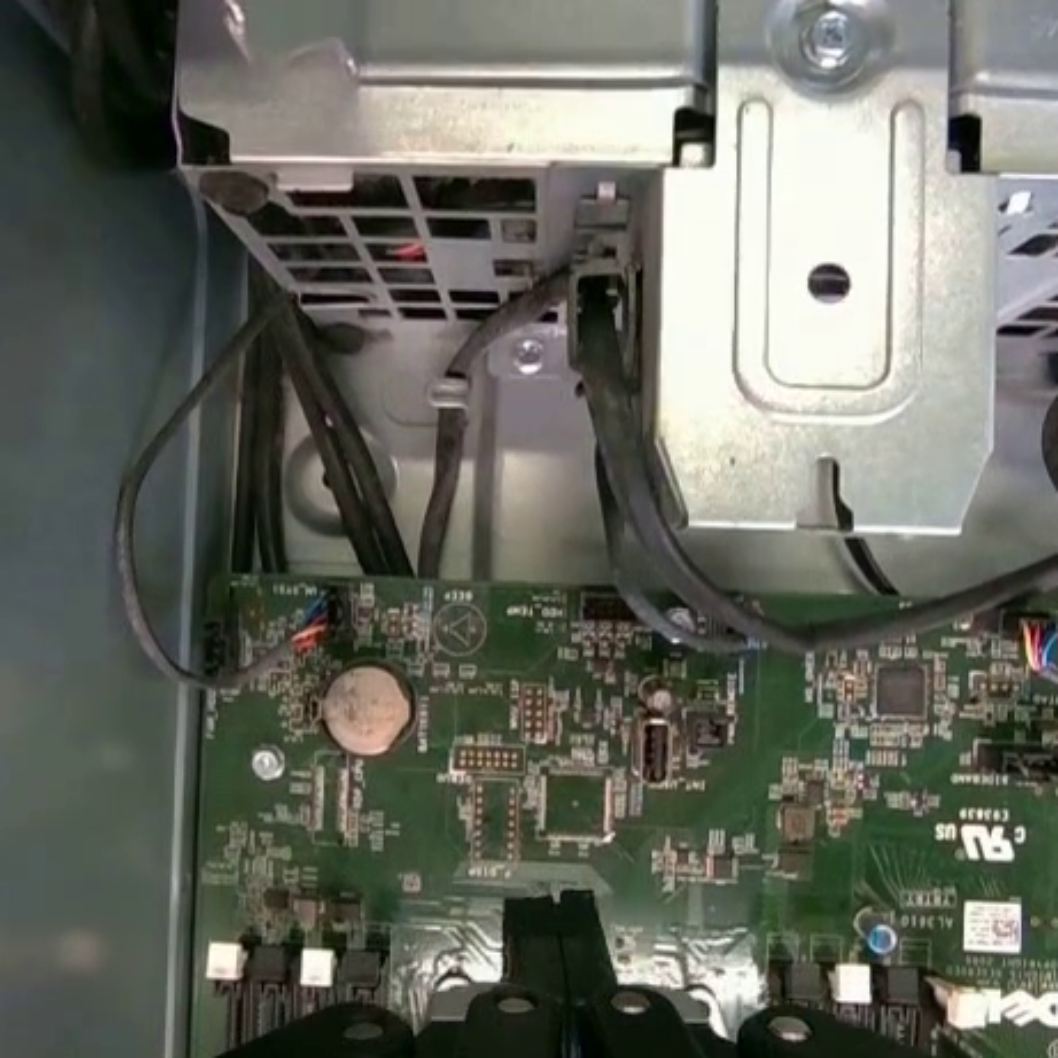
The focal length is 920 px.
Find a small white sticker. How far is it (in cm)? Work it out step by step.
Position in the image: (992, 923)
Edge pixels: (965, 928), (1022, 928)
Size in pixels = 1022 - 965 = 57 px
Physical size ~ 1.3 cm
Depth = focal length * physical size / size in pixels = 920 * 1.3 / 57 = 21.0 cm
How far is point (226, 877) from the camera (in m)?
0.21
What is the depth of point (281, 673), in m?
0.21
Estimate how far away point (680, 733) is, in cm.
21.0
